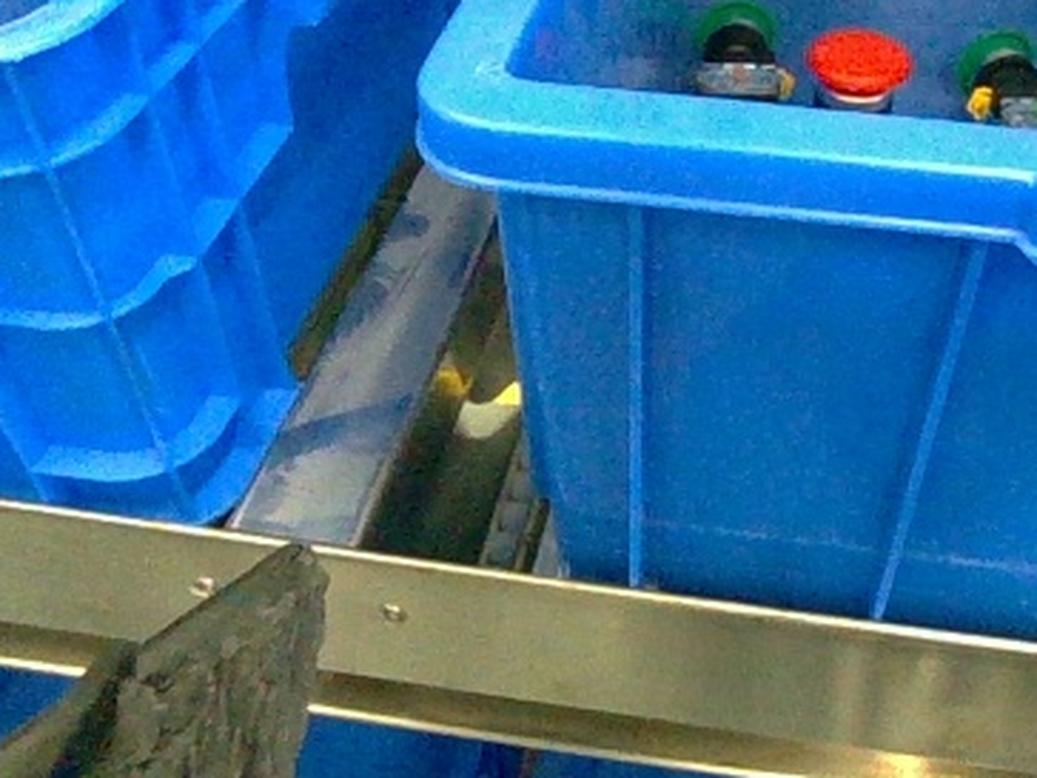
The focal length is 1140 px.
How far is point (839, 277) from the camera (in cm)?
22.3
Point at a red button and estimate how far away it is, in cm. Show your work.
Position in the image: (853, 61)
Edges: (807, 62), (910, 62)
Size in the image = 910 - 807 = 103 px
True size: about 4.1 cm
Depth = focal length * true size / size in the image = 1140 * 4.1 / 103 = 45.4 cm
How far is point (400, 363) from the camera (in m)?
0.368
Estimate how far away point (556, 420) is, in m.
0.273
